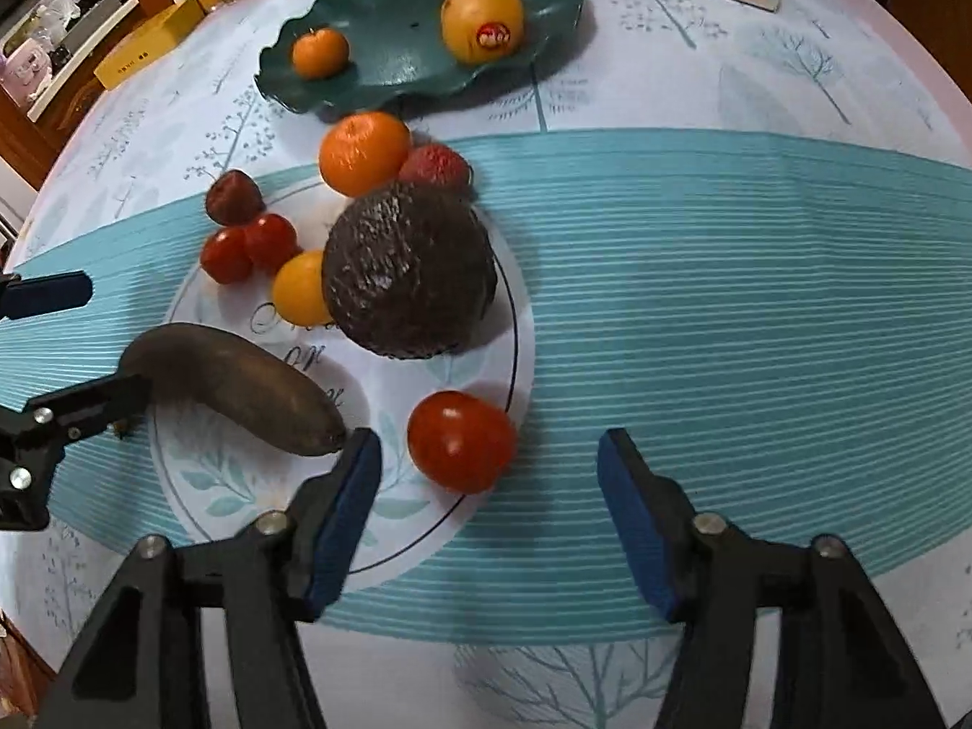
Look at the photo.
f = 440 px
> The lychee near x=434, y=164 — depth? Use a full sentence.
The camera is separated from the lychee near x=434, y=164 by 18 centimeters.
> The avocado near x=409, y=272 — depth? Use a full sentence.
The camera is separated from the avocado near x=409, y=272 by 13 centimeters.
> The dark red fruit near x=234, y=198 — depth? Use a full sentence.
The camera is separated from the dark red fruit near x=234, y=198 by 20 centimeters.
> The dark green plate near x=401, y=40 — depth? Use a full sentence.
The camera is separated from the dark green plate near x=401, y=40 by 26 centimeters.
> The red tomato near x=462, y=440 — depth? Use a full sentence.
The camera is separated from the red tomato near x=462, y=440 by 13 centimeters.
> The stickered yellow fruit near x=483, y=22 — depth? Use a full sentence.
The camera is separated from the stickered yellow fruit near x=483, y=22 by 20 centimeters.
